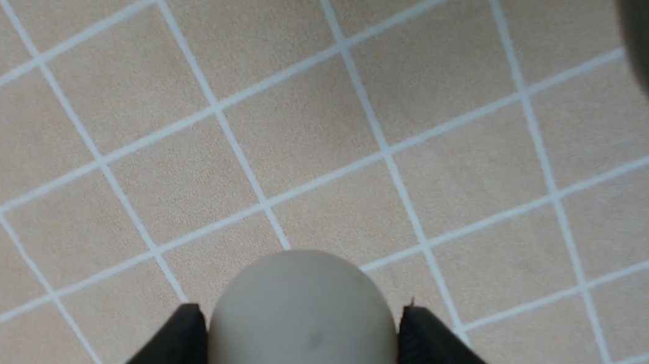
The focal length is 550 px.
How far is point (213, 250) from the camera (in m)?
0.208
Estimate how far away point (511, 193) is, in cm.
19.2
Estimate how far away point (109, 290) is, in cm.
21.7
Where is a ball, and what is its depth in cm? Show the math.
Position in the image: (303, 336)
Endpoints: (209, 337), (396, 337)
Span in the image = 396 - 209 = 187 px
True span: about 3.7 cm
Depth = focal length * true span / span in the image = 550 * 3.7 / 187 = 10.9 cm
